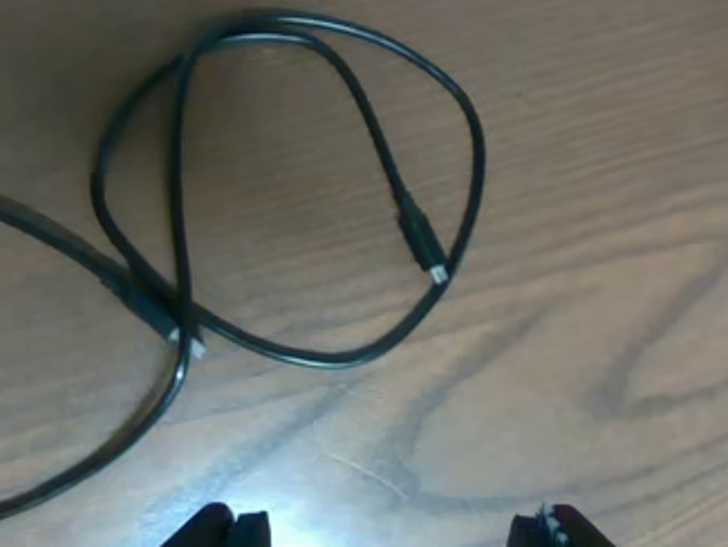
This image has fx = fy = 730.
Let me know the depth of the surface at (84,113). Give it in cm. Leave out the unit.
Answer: 26.3
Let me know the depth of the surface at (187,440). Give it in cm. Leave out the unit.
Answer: 26.1
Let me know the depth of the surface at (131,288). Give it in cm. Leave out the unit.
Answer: 26.1
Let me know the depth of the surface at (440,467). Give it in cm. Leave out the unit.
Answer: 28.0
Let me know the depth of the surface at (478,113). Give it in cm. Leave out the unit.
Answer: 29.5
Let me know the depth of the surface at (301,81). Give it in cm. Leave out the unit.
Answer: 28.0
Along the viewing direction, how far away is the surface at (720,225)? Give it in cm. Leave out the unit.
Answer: 31.5
